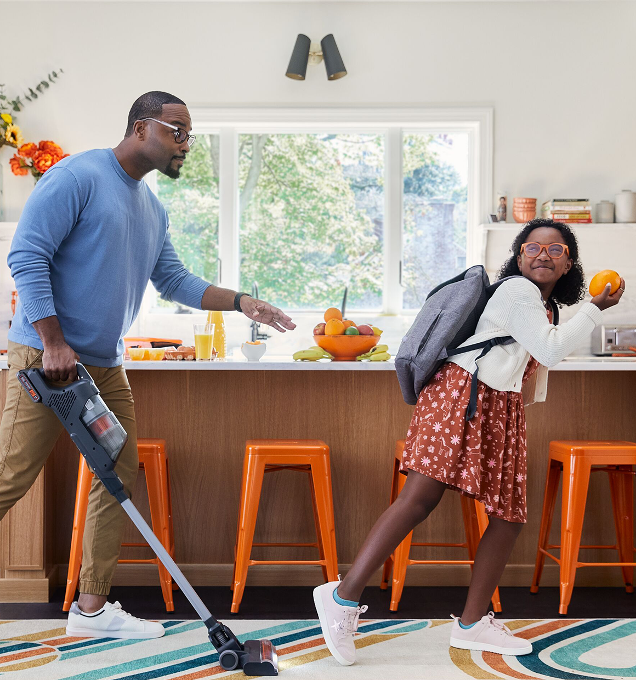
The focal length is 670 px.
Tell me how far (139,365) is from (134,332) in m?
2.03

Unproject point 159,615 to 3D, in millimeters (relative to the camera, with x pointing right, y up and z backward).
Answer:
(-532, -921, -2254)

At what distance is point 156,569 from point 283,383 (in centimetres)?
85

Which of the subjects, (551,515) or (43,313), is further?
(551,515)

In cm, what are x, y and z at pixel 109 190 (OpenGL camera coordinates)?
(-59, 42, -189)

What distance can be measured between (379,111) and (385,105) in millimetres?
53

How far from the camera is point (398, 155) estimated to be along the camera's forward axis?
4402 mm

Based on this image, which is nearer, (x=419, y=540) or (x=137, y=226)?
(x=137, y=226)

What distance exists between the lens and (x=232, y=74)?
4.16 metres

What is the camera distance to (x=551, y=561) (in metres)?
2.62

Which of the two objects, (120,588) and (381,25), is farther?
(381,25)

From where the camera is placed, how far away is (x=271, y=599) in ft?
7.93

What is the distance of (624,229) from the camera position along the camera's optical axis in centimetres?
407

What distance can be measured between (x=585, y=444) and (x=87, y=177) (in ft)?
6.03

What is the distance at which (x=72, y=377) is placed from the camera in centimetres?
175

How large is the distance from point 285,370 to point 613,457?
3.91 ft

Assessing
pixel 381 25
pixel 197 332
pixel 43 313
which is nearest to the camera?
pixel 43 313

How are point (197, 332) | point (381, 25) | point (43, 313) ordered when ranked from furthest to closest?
point (381, 25) → point (197, 332) → point (43, 313)

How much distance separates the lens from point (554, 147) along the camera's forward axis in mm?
4176

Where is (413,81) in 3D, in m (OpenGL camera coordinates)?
(0.59, 1.60, -4.17)

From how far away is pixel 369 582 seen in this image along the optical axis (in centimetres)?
256

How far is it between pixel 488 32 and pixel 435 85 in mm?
448

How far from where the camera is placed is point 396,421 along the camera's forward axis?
2.58m
